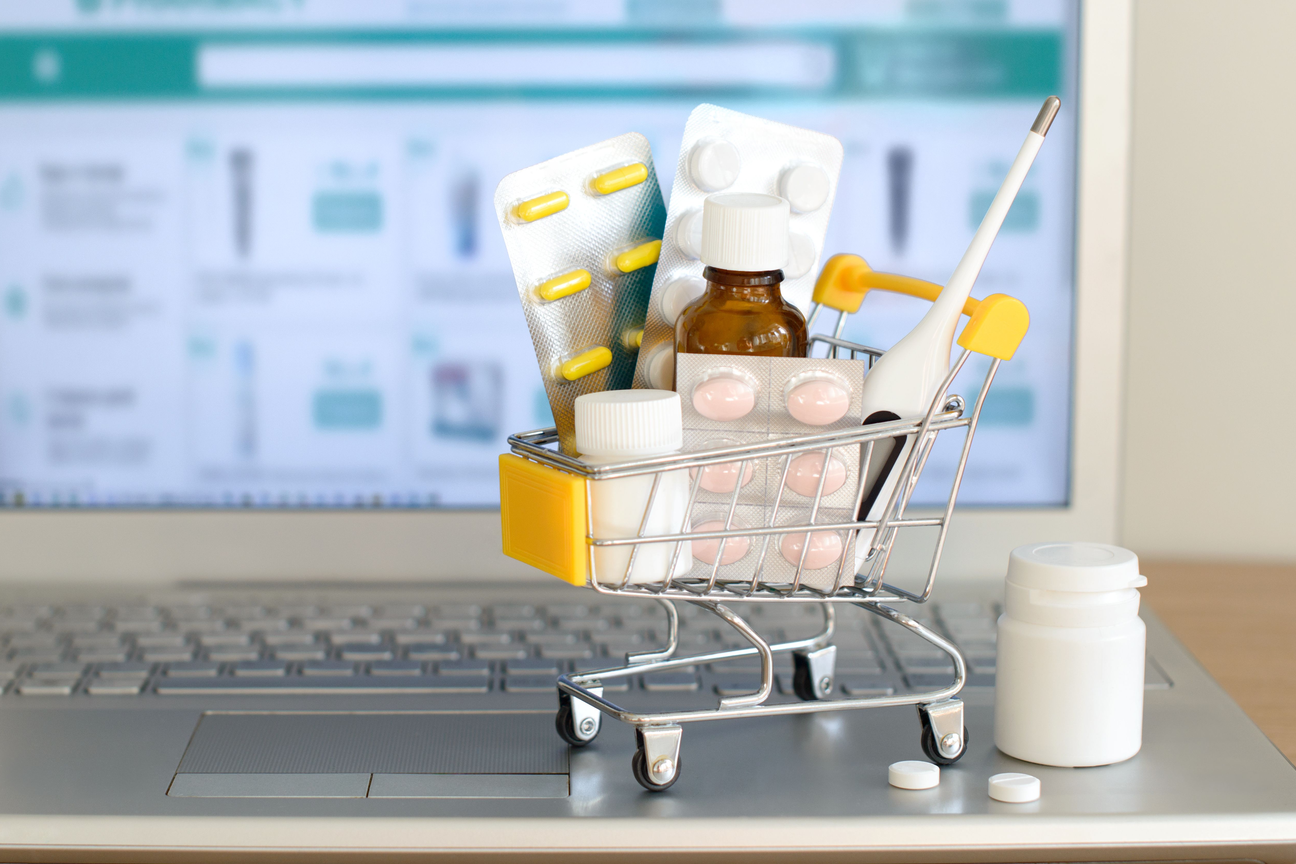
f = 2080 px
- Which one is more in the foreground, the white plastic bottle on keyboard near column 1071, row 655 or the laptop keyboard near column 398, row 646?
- The white plastic bottle on keyboard.
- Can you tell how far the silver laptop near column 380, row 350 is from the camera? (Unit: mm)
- I'd estimate 591 millimeters.
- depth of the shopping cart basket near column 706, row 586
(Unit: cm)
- Depth: 44.1 centimeters.
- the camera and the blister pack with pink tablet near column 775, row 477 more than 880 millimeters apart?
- No.
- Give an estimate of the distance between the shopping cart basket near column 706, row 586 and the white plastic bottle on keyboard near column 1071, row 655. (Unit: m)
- Approximately 0.081 meters.
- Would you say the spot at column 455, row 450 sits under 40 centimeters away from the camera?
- No.
